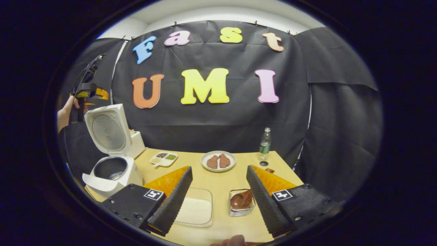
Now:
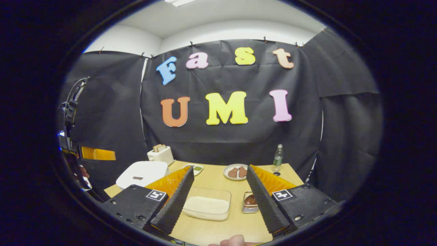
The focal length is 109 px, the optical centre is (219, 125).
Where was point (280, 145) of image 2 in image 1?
[267, 129]
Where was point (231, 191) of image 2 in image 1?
[211, 187]
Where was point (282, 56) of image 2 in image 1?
[272, 39]
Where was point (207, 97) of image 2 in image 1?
[183, 73]
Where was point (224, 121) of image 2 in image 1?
[202, 100]
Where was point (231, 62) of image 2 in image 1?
[215, 39]
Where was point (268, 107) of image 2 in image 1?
[253, 87]
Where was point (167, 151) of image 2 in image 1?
[137, 137]
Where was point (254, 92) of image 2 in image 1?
[238, 70]
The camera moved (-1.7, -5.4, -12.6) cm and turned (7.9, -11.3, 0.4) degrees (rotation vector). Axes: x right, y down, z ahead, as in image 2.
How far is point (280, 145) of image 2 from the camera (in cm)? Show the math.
Match in image 1: (267, 129)
Lens distortion: too large to triangulate
Depth by eye ≈ 64.3 cm
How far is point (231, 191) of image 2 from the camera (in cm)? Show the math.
Match in image 1: (211, 187)
Lens distortion: too large to triangulate
Depth by eye ≈ 50.6 cm
